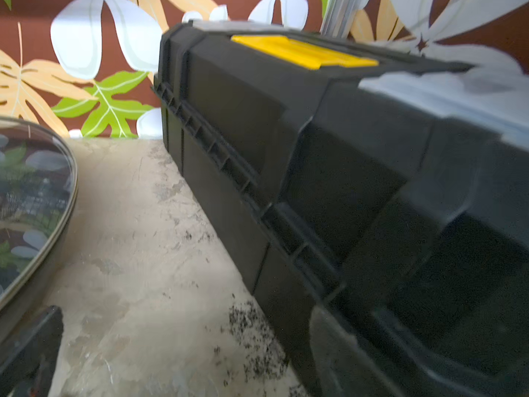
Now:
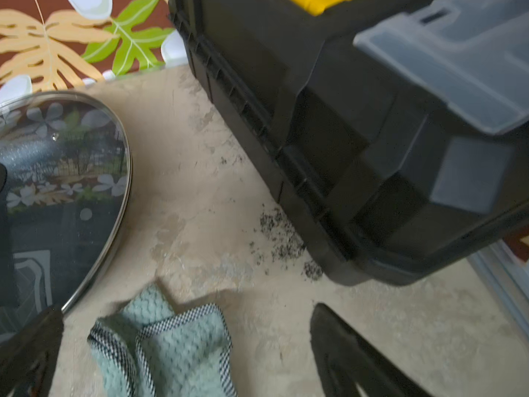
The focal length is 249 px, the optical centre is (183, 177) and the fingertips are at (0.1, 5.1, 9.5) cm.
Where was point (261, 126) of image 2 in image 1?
[245, 181]
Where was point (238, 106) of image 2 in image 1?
[217, 162]
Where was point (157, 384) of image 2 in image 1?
out of view
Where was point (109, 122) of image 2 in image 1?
[62, 168]
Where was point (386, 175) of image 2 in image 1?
[447, 218]
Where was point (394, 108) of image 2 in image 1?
[434, 136]
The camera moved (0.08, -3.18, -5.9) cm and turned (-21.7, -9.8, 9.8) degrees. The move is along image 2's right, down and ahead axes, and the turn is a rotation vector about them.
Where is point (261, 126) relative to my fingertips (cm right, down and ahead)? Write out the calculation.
Match in image 1: (245, 181)
Lens distortion: small
Corrected for the turn = (245, 181) rotated by (21.7, 9.8, -9.8) degrees = (291, 63)
Shift in y = 63 - 126 = -63 px
Pixels from centre = 63 - 177 = -114 px
Depth = (focal length * move down - pixels from centre * move ahead) / shift = (249 * (-3.18) - (-114) * (-5.9)) / (-63) = (-791.82 - 672.6) / (-63) = -1464.42 / (-63) = 23.2 cm
Right of the camera: about 7.2 cm
Down from the camera: about -4.4 cm
From the fingertips = (right, down, depth) - fingertips = (7.2, -4.4, 23.2) - (0.1, 5.1, 9.5) = (7.1, -9.5, 13.7) cm
If I closed now, would that point be between the fingertips? no
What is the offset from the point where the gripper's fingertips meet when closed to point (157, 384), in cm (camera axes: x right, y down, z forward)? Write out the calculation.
Match in image 1: out of view, so can't triangulate
Depth by eye: about 22.7 cm
Right of the camera: about -2.4 cm
Down from the camera: about 17.6 cm
From the fingertips = (right, down, depth) - fingertips = (-2.4, 17.6, 22.7) - (0.1, 5.1, 9.5) = (-2.5, 12.5, 13.2) cm
If I closed now, would that point be between the fingertips? no
